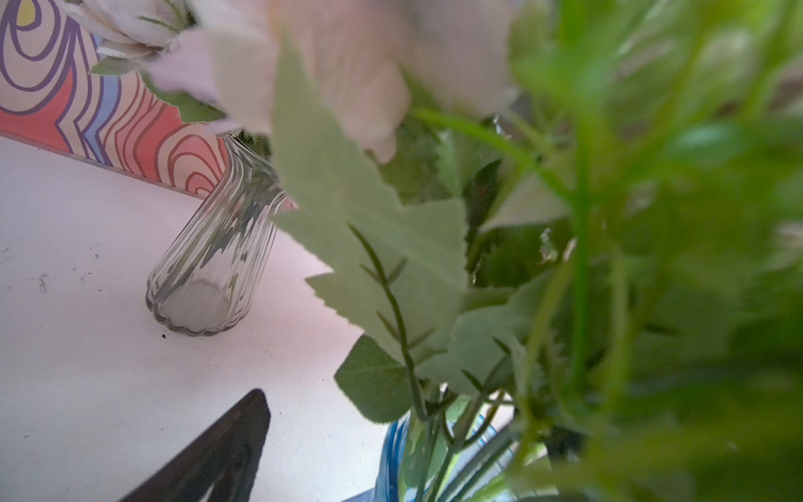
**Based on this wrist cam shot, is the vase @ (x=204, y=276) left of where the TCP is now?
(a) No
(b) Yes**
(b)

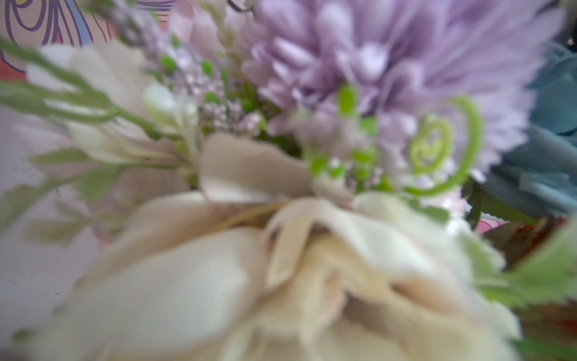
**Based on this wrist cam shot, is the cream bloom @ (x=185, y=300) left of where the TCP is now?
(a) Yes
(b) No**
(a)

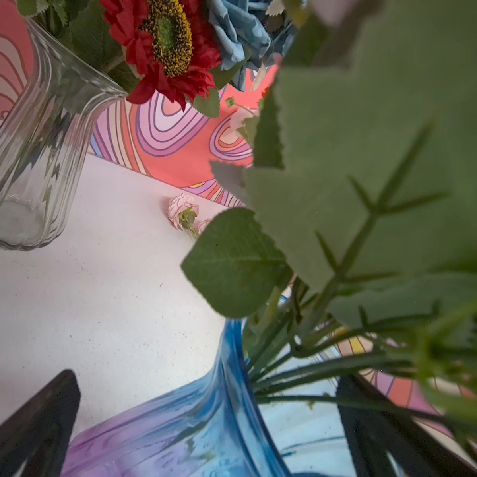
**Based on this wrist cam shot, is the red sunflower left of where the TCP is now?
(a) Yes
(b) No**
(a)

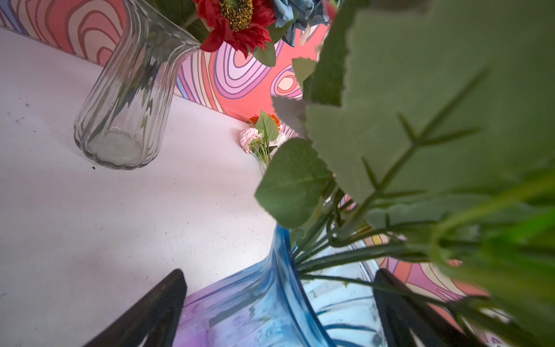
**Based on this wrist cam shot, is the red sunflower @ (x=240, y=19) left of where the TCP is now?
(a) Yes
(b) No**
(a)

